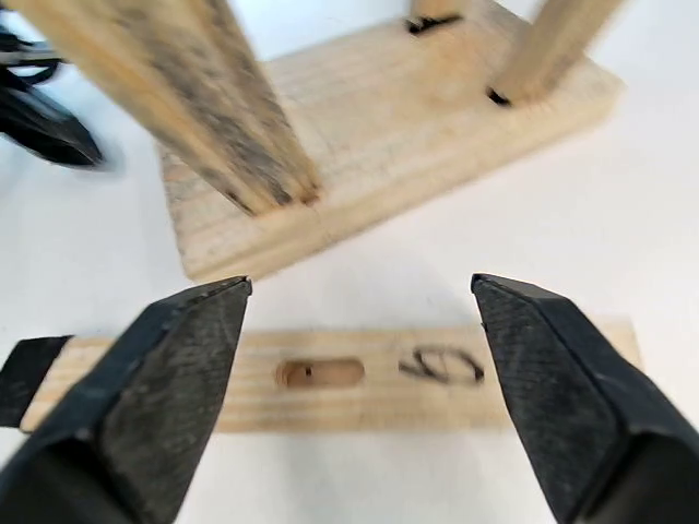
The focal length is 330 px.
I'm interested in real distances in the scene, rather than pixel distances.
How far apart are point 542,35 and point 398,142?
76mm

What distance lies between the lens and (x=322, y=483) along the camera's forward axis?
4.47 inches

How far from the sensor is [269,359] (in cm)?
13.4

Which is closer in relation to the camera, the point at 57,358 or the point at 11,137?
the point at 57,358

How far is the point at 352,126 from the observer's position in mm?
178

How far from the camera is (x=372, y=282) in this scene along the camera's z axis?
15.5 cm

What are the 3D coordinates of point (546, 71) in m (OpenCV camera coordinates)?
(0.091, -0.096, 0.158)

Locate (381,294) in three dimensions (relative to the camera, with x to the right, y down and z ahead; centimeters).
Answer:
(1.2, 1.0, 15.2)

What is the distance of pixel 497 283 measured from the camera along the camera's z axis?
0.089 meters

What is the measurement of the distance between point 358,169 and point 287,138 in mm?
43

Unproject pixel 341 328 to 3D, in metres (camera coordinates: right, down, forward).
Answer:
(-0.006, 0.024, 0.145)

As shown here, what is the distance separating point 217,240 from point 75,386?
0.101m

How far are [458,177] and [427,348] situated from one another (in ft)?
0.308

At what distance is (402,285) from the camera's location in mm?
153

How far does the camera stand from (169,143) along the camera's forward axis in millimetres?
106

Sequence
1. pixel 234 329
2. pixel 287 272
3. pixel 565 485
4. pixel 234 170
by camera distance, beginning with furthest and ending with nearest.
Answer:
pixel 287 272
pixel 234 170
pixel 234 329
pixel 565 485

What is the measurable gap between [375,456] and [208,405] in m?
0.066

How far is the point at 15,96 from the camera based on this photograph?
0.175 m

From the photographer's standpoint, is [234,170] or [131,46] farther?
[234,170]

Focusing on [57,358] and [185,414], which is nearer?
[185,414]

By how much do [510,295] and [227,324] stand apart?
2.79 inches

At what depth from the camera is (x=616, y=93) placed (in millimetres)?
175

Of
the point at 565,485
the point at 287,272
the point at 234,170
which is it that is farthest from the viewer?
the point at 287,272
